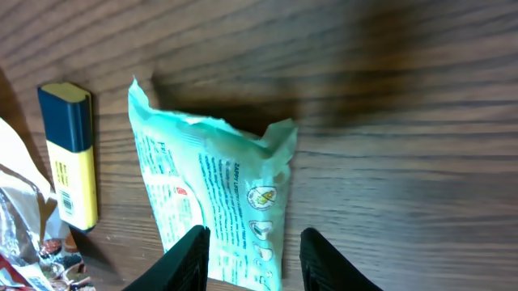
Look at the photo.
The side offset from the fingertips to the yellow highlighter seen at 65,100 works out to 9.8 centimetres to the left.
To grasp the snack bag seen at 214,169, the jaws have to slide left.
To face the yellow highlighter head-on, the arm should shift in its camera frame up.
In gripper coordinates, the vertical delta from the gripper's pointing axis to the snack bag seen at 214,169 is 1.5 centimetres up.
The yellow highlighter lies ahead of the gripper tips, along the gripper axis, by 5.8 centimetres.
